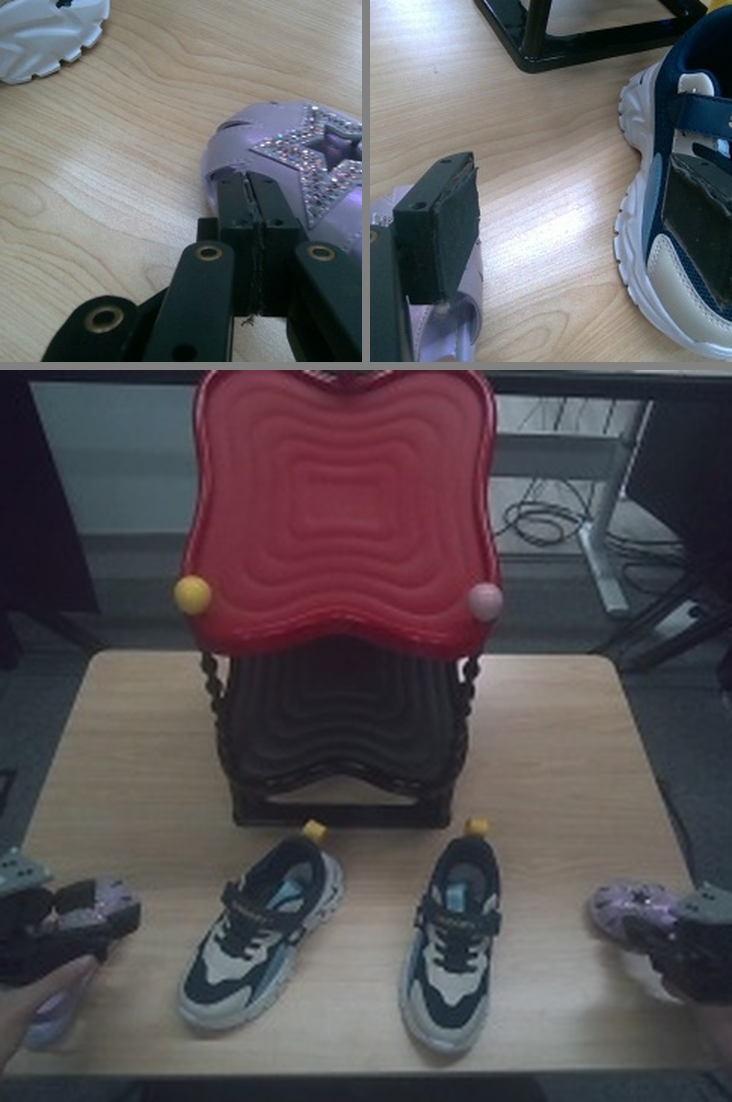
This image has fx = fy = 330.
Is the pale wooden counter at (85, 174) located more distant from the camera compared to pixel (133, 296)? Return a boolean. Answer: True
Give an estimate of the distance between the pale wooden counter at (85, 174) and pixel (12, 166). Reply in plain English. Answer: About 3.5 cm apart.
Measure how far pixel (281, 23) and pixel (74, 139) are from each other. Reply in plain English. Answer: 14.8 cm
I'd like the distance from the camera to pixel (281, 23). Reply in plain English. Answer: Looks like 20.7 cm.
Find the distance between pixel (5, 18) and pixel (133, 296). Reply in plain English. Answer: Approximately 14.1 cm.
